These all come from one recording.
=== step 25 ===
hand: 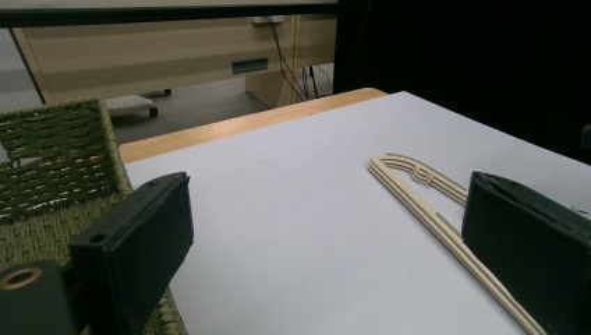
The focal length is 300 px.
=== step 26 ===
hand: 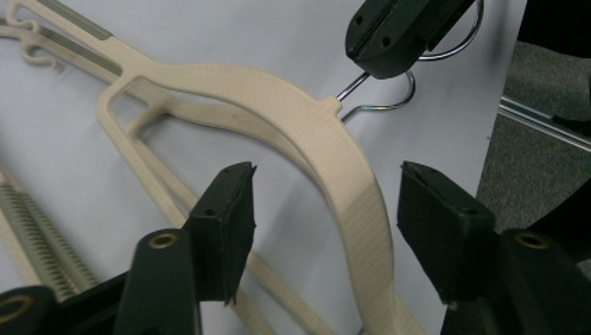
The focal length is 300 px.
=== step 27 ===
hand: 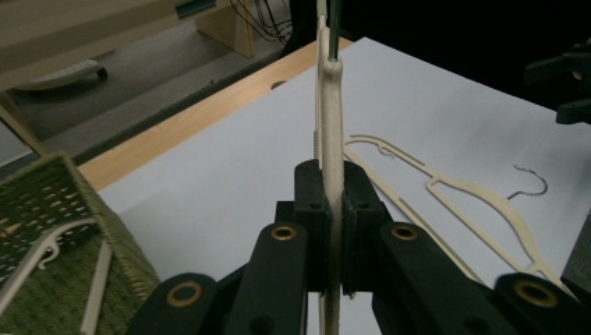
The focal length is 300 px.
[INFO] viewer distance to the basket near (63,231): 33 centimeters
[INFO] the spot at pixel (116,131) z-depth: 138 centimeters
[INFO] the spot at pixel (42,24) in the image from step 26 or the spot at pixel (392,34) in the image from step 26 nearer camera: the spot at pixel (392,34) in the image from step 26
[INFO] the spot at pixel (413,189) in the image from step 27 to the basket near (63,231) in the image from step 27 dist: 43 centimeters
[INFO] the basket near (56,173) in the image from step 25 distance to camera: 32 centimeters
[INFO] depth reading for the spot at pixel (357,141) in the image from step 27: 48 centimeters
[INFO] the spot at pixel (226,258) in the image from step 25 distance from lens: 30 centimeters
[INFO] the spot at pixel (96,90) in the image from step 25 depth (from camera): 126 centimeters
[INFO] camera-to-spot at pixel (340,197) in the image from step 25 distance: 39 centimeters
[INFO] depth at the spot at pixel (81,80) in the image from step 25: 121 centimeters
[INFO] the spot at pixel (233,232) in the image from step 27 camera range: 37 centimeters
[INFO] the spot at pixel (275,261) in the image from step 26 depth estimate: 13 centimeters
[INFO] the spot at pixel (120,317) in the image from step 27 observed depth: 31 centimeters
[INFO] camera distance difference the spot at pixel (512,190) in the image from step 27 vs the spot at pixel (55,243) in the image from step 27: 9 centimeters
